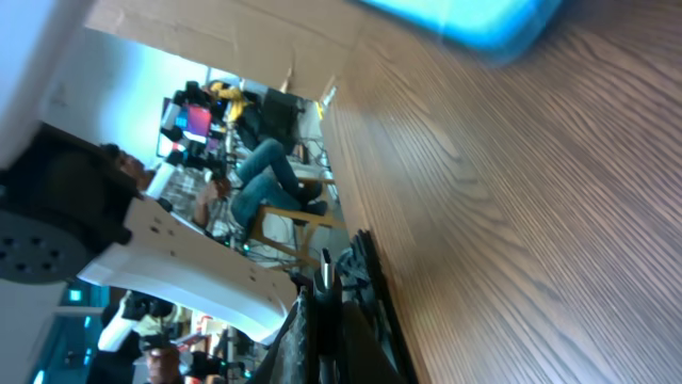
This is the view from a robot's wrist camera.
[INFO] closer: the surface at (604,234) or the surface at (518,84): The surface at (604,234)
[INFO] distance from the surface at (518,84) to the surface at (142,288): 39.4 centimeters
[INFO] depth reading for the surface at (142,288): 27.6 centimeters
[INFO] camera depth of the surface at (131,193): 27.5 centimeters
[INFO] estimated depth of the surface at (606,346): 24.0 centimeters
